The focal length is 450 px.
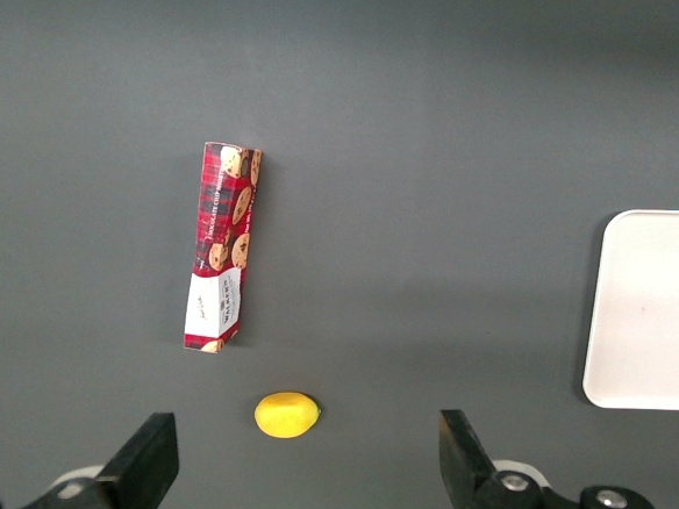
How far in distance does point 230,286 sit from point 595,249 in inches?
17.64

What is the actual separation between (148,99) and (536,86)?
0.452 m

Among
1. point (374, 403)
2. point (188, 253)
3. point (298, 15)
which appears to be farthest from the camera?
point (374, 403)

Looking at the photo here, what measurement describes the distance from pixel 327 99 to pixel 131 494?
19.13 inches

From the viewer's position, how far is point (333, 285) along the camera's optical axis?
1.862 ft

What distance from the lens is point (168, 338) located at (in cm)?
57.3

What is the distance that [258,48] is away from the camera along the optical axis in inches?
20.47

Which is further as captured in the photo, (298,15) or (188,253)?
(188,253)

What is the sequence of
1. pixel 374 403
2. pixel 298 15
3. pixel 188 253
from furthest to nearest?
pixel 374 403 → pixel 188 253 → pixel 298 15

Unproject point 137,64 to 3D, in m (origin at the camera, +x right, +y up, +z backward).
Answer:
(-0.232, 0.218, -0.521)

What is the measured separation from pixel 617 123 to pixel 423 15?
0.262m

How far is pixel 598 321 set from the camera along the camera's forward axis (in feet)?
1.871

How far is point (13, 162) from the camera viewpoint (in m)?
0.536

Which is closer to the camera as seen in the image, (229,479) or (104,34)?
(104,34)

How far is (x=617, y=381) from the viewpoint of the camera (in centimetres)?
58.3

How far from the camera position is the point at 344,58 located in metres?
0.523

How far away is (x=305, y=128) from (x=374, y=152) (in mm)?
87

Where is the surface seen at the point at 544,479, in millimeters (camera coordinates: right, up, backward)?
(297, -326, -639)

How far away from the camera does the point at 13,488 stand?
24.25 inches

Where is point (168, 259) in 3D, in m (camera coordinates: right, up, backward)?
(-0.212, -0.007, -0.555)

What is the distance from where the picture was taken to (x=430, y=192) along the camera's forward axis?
54.8cm

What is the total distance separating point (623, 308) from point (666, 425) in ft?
0.607

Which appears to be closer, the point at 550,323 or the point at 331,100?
the point at 331,100
